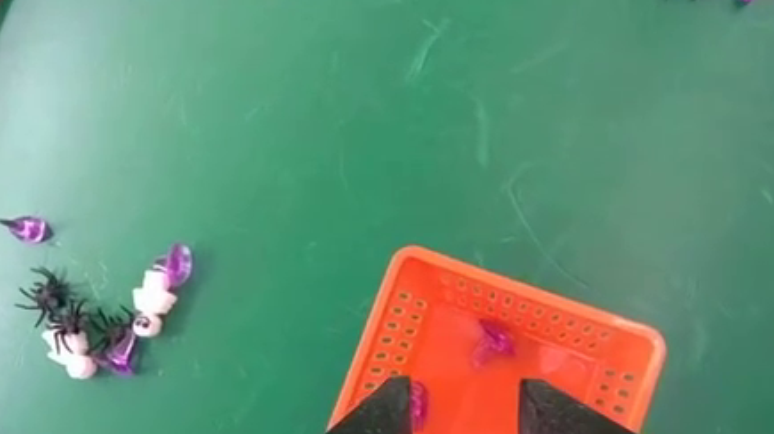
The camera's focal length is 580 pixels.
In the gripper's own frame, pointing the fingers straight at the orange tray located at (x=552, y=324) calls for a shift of 49 mm to the right and 38 mm down.
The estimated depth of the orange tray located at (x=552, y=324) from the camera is 248 mm.
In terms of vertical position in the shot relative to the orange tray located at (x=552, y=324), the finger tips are further down.
